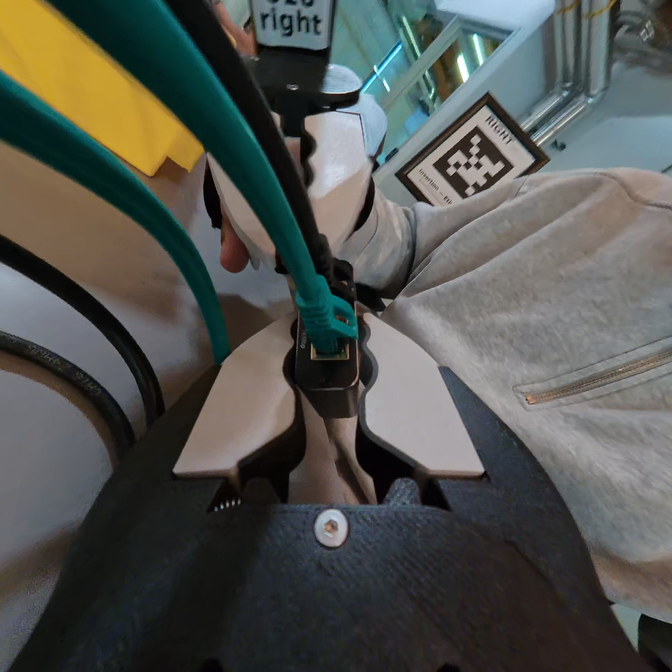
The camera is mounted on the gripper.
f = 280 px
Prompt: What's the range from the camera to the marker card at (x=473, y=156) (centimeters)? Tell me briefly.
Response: Around 76.1 centimeters.

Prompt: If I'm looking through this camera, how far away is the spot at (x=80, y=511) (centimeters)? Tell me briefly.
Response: Close to 9.1 centimeters.

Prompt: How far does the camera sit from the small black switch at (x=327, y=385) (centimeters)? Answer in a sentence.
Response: The camera is 9.3 centimeters from the small black switch at (x=327, y=385).

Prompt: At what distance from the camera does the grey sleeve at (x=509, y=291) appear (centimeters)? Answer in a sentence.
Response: Its depth is about 27.7 centimeters.

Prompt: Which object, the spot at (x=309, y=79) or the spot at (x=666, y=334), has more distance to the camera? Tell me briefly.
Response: the spot at (x=666, y=334)

